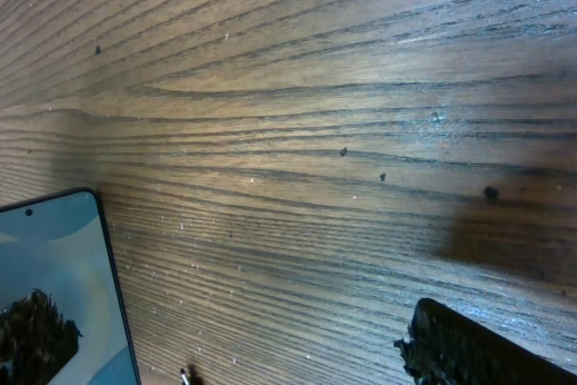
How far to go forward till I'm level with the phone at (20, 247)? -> 6.6 centimeters.
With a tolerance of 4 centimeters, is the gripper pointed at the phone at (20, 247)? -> No.
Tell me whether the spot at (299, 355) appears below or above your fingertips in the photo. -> Below.
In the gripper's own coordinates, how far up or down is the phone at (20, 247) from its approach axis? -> 2.5 centimeters down.
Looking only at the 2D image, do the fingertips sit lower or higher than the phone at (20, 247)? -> Lower.
